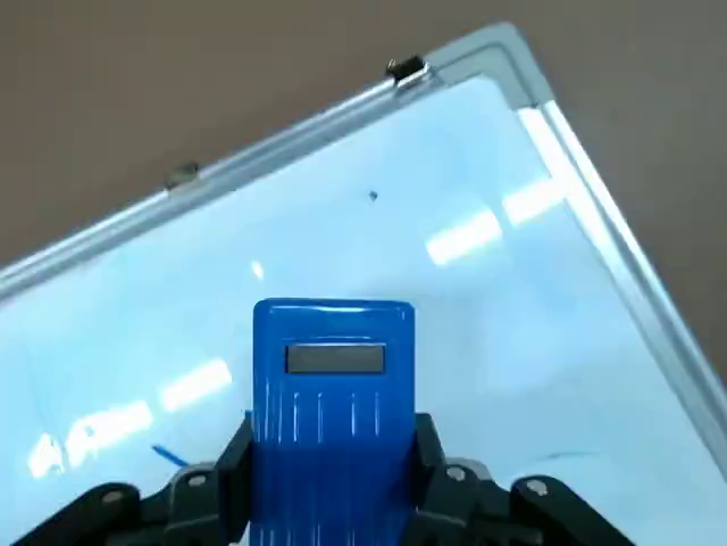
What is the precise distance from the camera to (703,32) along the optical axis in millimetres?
211

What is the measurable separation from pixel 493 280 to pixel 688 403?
95mm

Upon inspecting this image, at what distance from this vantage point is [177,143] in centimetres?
22.8

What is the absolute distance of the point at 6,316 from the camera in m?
0.217

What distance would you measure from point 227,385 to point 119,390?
0.053 m

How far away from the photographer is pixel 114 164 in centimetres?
23.0

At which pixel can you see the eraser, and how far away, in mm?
(333,387), 132 mm

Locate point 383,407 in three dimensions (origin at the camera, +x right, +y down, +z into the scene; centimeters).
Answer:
(0.6, 4.0, 13.2)

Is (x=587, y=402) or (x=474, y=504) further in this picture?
(x=587, y=402)

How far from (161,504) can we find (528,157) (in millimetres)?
193

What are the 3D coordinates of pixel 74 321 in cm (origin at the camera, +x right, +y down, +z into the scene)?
(-14.2, 2.3, 21.4)

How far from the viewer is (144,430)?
203mm

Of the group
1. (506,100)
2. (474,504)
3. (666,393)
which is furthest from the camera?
(506,100)

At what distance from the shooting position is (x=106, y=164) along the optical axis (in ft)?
0.755

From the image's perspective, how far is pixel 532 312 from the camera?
0.640 ft

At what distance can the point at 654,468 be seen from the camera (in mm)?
182

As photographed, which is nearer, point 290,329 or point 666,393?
point 290,329

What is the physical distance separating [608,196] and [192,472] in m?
0.195
